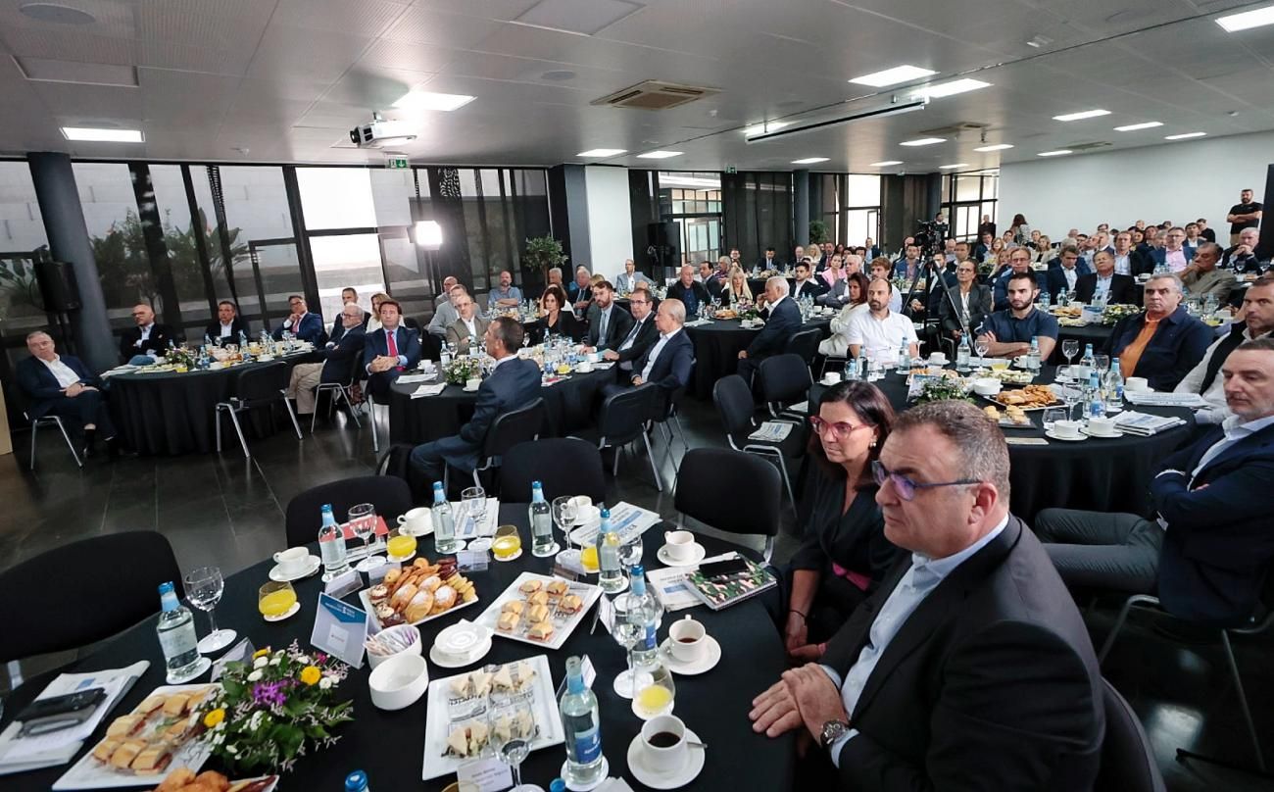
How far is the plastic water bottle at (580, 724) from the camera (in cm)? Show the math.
Endpoints: (580, 657), (585, 791)
Physical size: about 27.9 cm
Size in the image = sqrt((585 - 580)^2 + (791 - 657)^2) = 134 px
Focal length: about 600 px
Depth = focal length * physical size / size in the image = 600 * 27.9 / 134 = 124.9 cm
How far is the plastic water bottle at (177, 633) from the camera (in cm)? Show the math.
Endpoints: (165, 582), (186, 682)
Physical size: about 28.5 cm
Size in the image = sqrt((186 - 165)^2 + (682 - 582)^2) = 102 px
Depth = focal length * physical size / size in the image = 600 * 28.5 / 102 = 167.6 cm
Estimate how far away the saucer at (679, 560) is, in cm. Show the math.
Endpoints: (656, 556), (705, 552)
Physical size: about 17.1 cm
Size in the image = sqrt((705 - 656)^2 + (556 - 552)^2) = 49 px
Depth = focal length * physical size / size in the image = 600 * 17.1 / 49 = 209.4 cm
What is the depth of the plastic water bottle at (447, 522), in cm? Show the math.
Endpoints: (440, 480), (448, 554)
Physical size: about 28.5 cm
Size in the image = sqrt((448 - 440)^2 + (554 - 480)^2) = 74 px
Depth = focal length * physical size / size in the image = 600 * 28.5 / 74 = 231.1 cm
